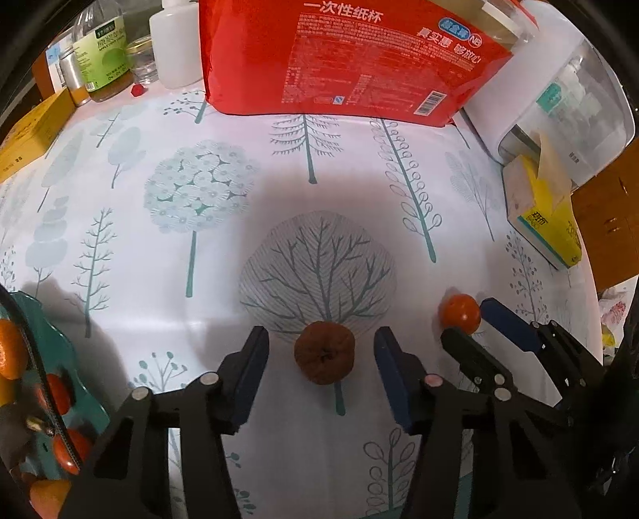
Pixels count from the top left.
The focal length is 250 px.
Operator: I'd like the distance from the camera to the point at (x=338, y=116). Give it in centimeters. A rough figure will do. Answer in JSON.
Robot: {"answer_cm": 20}
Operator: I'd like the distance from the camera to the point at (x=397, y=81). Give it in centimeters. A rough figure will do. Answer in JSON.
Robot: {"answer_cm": 16}
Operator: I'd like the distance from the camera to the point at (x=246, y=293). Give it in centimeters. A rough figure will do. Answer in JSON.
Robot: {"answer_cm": 14}
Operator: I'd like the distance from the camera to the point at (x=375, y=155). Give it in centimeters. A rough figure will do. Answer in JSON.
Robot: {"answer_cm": 19}
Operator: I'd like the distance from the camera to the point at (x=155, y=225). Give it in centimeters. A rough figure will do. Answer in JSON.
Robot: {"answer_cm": 14}
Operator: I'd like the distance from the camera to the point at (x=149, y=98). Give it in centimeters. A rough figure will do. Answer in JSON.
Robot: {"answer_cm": 18}
